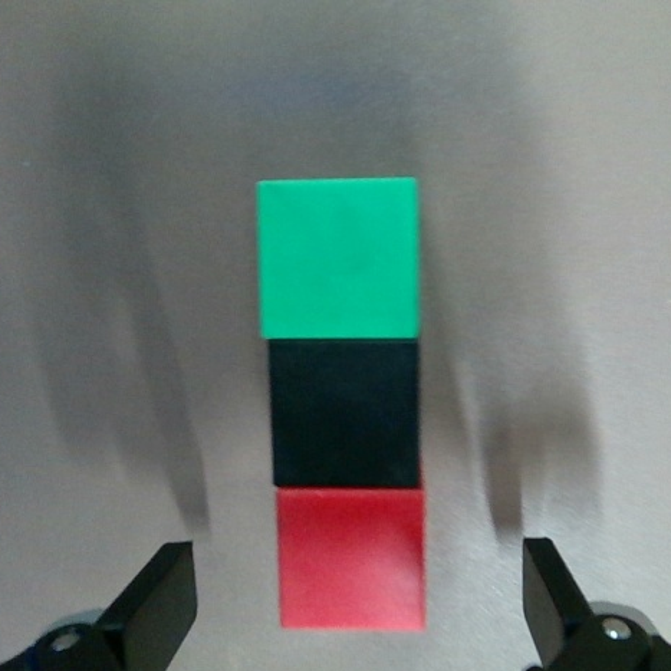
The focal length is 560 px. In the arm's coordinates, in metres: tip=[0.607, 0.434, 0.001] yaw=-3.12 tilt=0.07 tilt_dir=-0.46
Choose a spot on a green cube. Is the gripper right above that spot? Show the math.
Green cube: pixel (336, 237)
Spot straight below the gripper: (359, 549)
Offset right in the image ~ 0.000 m
Offset up in the image ~ 0.087 m
Image right, in the arm's axes = (cos(yaw), sin(yaw)) = (cos(-3.12), sin(-3.12)) = (-1.000, -0.022)
Image up, in the arm's axes = (-sin(yaw), cos(yaw)) = (0.022, -1.000)
Move = offset right * image right + offset up * image up = 0.000 * (-1.000, -0.022) + 0.087 * (0.022, -1.000) = (0.002, -0.087) m
Target = tip + move = (0.607, 0.434) + (0.002, -0.087) = (0.609, 0.347) m
Length of the move = sqrt(0.002**2 + (-0.087)**2) = 0.087 m
Lined up (within 0.02 m)? 0.087 >= 0.02, so no
